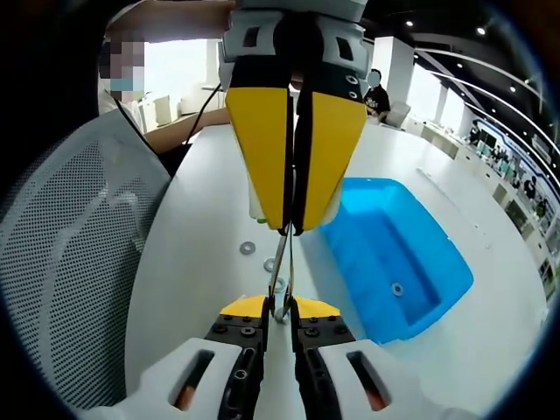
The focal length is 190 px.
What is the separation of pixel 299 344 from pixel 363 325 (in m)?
0.09

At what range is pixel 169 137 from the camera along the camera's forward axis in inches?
17.12

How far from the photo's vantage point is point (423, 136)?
2.11 metres

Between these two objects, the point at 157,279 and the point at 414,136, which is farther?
the point at 414,136

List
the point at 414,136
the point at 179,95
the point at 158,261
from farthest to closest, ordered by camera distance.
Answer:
the point at 179,95, the point at 414,136, the point at 158,261

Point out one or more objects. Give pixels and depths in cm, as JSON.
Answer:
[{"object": "white table", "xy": [192, 262], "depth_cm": 16.0}]

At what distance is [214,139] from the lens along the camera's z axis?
40.0cm

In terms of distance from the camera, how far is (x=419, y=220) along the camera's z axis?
0.17 m

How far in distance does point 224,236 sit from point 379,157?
0.41 m

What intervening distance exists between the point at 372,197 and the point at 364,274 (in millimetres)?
119

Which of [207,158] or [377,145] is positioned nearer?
[207,158]

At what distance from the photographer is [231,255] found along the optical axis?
172 millimetres

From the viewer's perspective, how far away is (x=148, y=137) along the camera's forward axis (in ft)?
1.35

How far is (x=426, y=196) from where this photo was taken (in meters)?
0.29

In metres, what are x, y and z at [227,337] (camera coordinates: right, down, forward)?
(-0.022, 0.050, 0.062)

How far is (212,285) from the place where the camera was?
14.5 centimetres

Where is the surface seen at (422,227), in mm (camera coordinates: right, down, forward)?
(161, 15, 168)

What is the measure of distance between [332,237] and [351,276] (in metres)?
0.04
